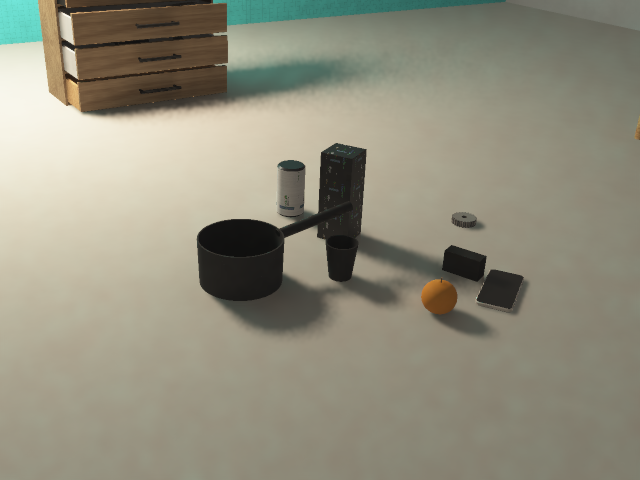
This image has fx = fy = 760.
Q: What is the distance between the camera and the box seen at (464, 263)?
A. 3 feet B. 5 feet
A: B
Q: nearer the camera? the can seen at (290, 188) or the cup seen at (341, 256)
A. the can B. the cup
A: B
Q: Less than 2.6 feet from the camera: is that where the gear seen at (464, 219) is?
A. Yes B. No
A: B
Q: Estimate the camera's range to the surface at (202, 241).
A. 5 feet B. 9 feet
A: A
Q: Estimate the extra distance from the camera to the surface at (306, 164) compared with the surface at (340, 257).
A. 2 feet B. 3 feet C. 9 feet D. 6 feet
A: A
